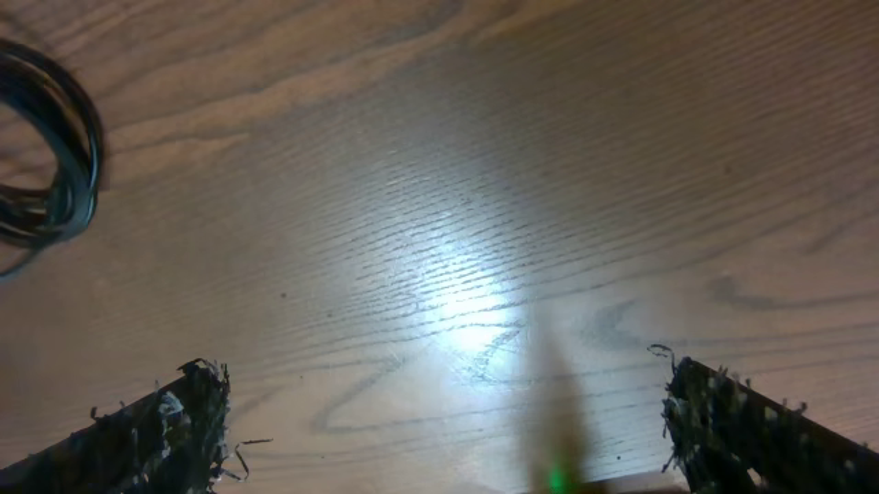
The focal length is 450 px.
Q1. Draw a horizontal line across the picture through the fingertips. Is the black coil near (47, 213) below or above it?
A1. above

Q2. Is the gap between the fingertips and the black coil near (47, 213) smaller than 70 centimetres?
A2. yes

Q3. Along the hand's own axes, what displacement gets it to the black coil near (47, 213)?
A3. left by 25.8 centimetres; down by 3.1 centimetres; forward by 20.0 centimetres

